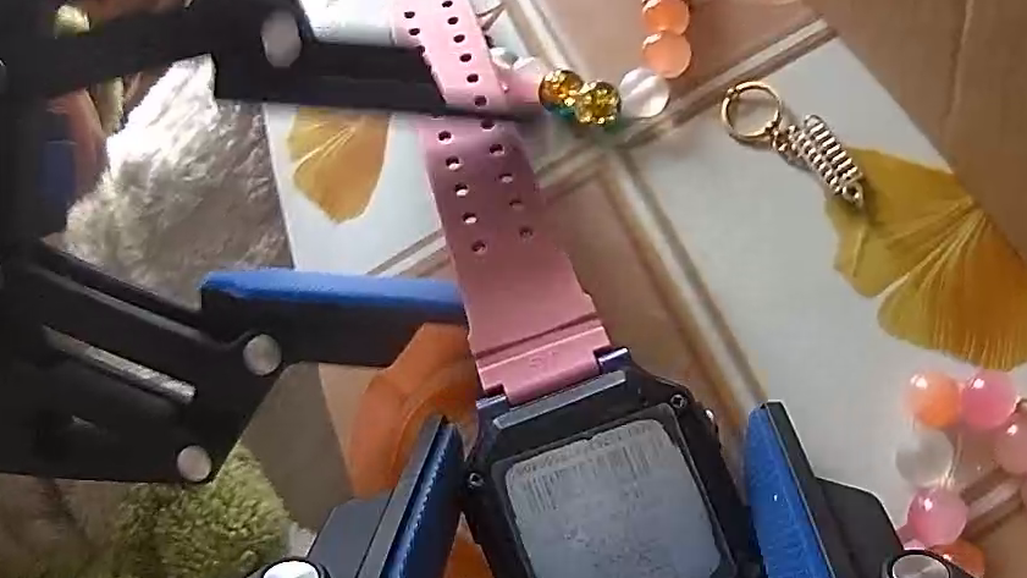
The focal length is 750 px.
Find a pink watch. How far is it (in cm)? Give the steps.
Location: (602, 500)
Endpoints: (476, 539), (718, 441)
Size in pixels = √((718 − 476)² + (539 − 441)²) = 261 px
Real size ≈ 4.4 cm
Depth = focal length × real size / size in pixels = 750 × 4.4 / 261 = 12.6 cm
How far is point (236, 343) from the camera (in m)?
0.112
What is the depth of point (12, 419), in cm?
9.2
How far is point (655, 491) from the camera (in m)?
0.120
